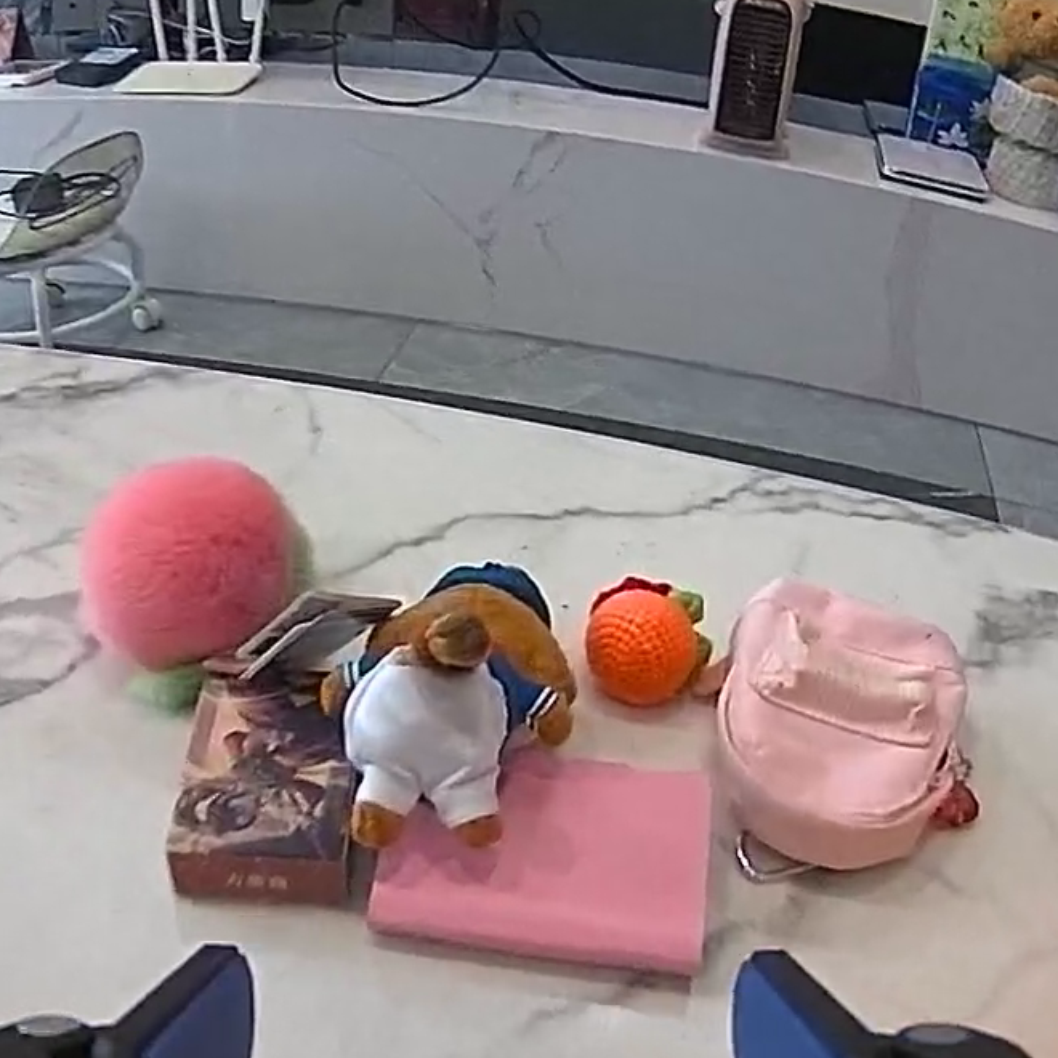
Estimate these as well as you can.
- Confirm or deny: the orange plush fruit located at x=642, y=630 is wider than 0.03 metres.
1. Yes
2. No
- 1
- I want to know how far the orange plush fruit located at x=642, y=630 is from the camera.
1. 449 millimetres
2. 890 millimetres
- 1
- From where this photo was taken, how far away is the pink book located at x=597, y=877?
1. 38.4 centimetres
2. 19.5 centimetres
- 1
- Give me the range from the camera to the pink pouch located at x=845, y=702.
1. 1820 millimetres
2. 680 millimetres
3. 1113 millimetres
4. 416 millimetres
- 4
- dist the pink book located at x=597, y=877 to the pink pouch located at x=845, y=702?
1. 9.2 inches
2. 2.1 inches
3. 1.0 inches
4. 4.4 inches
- 4
